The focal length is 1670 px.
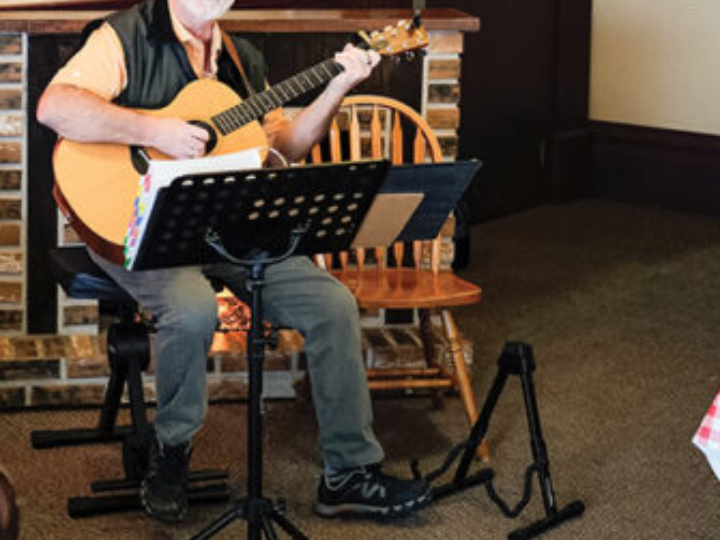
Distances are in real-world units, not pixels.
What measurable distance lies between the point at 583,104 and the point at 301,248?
3.99 m

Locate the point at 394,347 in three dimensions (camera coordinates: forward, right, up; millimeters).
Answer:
(4448, 90, -205)

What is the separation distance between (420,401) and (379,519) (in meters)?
0.88

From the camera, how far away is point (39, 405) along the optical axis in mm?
4260

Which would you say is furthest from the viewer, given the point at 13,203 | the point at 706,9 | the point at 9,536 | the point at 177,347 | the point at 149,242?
the point at 706,9

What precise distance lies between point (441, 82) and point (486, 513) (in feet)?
4.27

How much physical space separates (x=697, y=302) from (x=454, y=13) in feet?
4.71

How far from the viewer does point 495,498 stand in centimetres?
367

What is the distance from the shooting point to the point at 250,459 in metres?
3.15

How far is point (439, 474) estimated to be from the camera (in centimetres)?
369

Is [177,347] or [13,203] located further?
[13,203]

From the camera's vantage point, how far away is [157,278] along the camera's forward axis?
139 inches

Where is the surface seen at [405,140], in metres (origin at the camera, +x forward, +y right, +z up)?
(4.56, 0.12, 0.35)

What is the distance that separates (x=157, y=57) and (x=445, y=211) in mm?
802

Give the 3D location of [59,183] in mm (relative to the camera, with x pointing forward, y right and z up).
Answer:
(3499, -635, 182)

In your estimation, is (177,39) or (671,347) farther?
(671,347)

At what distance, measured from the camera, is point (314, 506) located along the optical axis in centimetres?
364

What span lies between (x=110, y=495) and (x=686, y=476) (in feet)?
4.33

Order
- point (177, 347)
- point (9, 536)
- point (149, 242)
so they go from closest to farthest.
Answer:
point (9, 536) → point (149, 242) → point (177, 347)

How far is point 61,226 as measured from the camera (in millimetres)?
4292

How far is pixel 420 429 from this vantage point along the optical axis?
421cm

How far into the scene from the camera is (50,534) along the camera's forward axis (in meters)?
3.46

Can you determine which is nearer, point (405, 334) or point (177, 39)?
point (177, 39)
